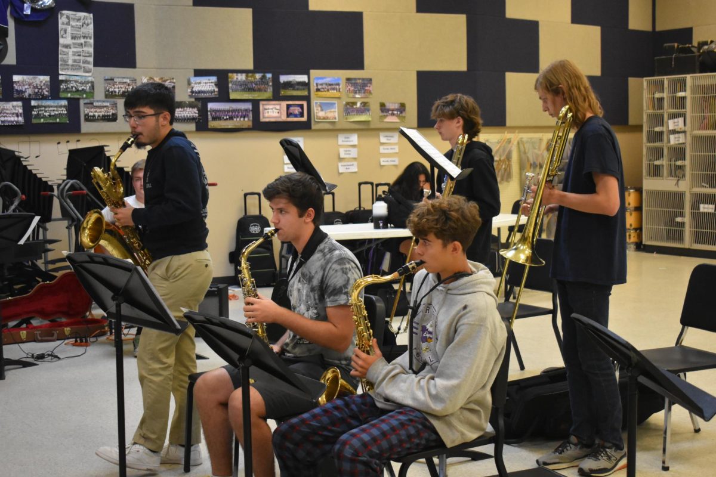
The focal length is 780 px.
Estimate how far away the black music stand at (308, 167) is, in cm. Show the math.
Endpoints: (280, 139), (329, 193)
Physical size ≈ 35.3 cm
Size in the image = √((329 − 280)² + (193 − 139)²) = 73 px
Depth = focal length × physical size / size in the image = 780 × 35.3 / 73 = 377.2 cm
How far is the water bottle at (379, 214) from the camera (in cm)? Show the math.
Endpoints: (380, 200), (380, 228)
Physical size ≈ 24.2 cm
Size in the image = 228 − 200 = 28 px
Depth = focal length × physical size / size in the image = 780 × 24.2 / 28 = 674.1 cm
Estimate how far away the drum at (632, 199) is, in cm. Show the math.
Endpoints: (633, 187), (633, 208)
Physical size ≈ 28.8 cm
Size in the image = 208 − 187 = 21 px
Depth = focal length × physical size / size in the image = 780 × 28.8 / 21 = 1069.7 cm
